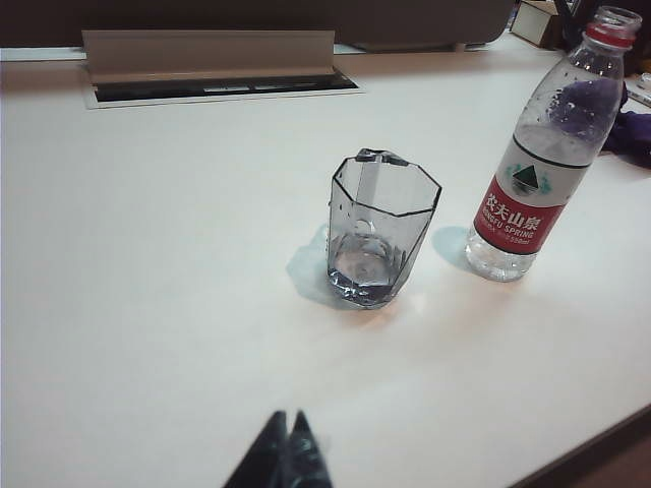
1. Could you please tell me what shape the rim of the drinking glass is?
Polygonal, with straight sides
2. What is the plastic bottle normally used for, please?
Holding drinking water
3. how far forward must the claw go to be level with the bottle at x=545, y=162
about 27.5 centimetres
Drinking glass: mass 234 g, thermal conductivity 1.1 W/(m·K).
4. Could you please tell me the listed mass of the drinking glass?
The listed mass of the drinking glass is 234 g.
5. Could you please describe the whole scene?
A clear, angular drinking glass and a plastic bottle with a red and white label stand on a white tabletop. The dark tips of a gripper show at the bottom edge, and there is a dark object with a brownish panel at the back of the table. Some other items, including something dark purple, are partly visible at the upper right.
